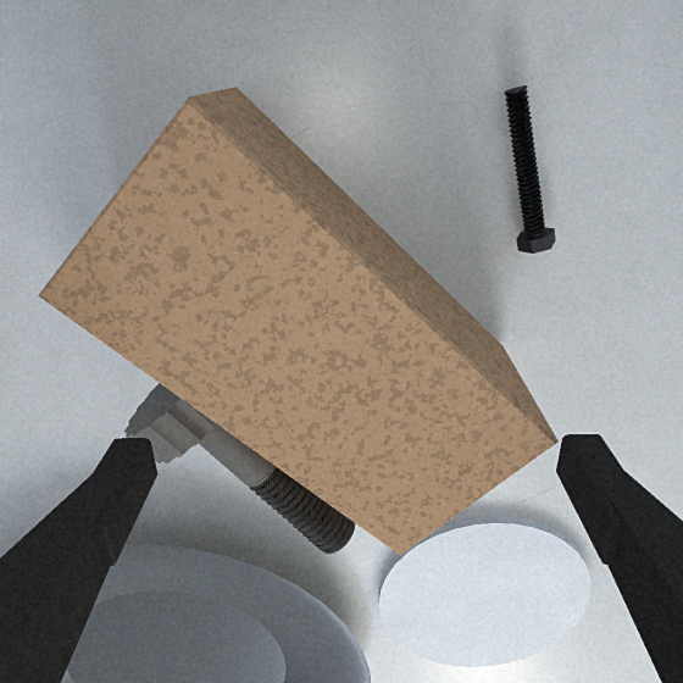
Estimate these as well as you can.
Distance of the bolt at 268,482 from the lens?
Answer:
About 16.9 centimeters
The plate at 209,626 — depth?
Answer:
About 23.3 centimeters
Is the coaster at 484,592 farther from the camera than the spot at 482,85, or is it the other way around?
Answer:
The coaster at 484,592
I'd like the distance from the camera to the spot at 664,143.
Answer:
About 15.0 centimeters
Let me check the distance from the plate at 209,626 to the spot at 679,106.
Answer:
About 25.0 centimeters
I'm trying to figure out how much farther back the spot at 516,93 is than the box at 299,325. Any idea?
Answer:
About 2.2 centimeters
